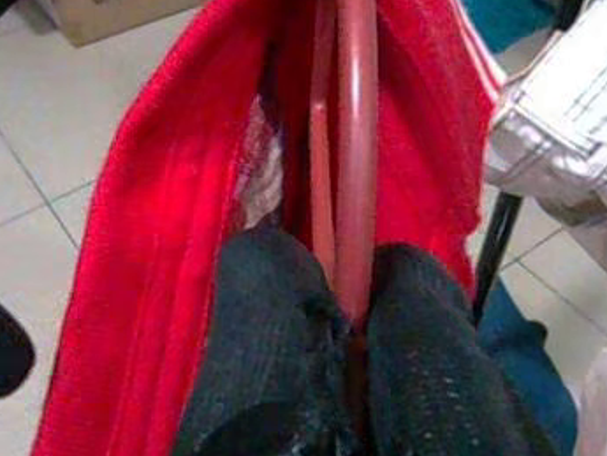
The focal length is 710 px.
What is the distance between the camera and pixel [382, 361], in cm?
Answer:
About 7.0 cm.
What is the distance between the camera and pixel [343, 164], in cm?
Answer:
About 9.2 cm.
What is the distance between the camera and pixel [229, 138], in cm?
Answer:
About 12.6 cm.
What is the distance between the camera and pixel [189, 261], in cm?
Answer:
About 12.9 cm.
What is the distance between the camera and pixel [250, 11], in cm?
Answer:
About 11.0 cm.
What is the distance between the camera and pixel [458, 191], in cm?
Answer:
About 12.7 cm.
